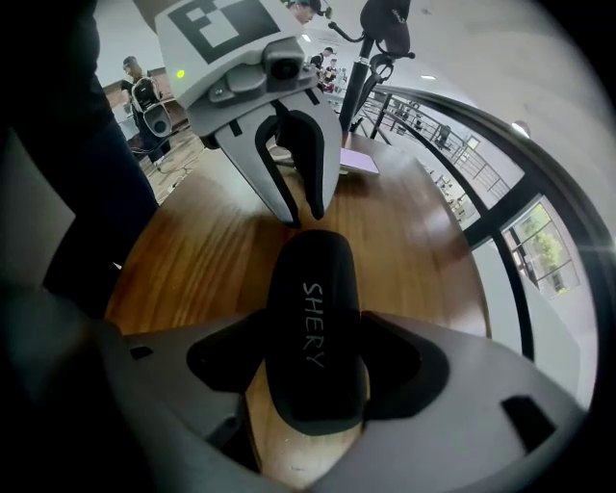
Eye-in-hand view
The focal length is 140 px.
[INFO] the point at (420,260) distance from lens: 0.193 m
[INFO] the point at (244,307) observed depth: 0.134 m
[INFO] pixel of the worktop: (405,251)
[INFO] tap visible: No
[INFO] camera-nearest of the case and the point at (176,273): The case
